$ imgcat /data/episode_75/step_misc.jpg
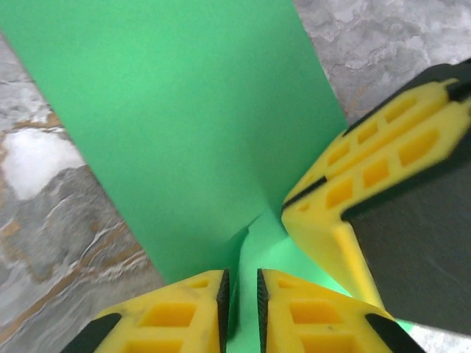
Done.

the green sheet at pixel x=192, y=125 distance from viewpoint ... 3.8 inches
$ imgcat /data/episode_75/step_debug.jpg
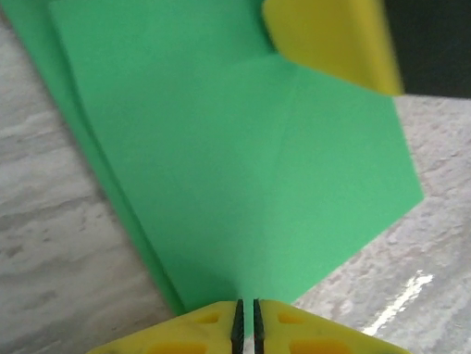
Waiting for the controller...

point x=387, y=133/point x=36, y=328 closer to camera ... point x=36, y=328
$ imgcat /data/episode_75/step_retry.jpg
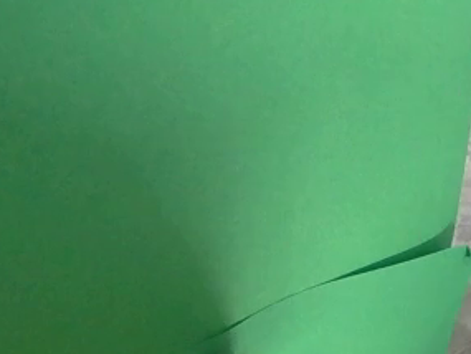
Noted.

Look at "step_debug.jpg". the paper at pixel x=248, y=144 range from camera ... 3.9 inches
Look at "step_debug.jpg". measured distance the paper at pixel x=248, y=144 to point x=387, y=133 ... 2.1 inches
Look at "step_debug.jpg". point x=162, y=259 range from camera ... 3.5 inches
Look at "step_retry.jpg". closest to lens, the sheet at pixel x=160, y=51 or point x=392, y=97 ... the sheet at pixel x=160, y=51
